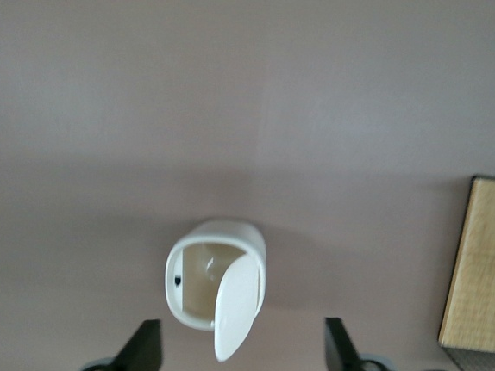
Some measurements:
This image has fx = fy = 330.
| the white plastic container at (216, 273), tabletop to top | 8.0 inches. |
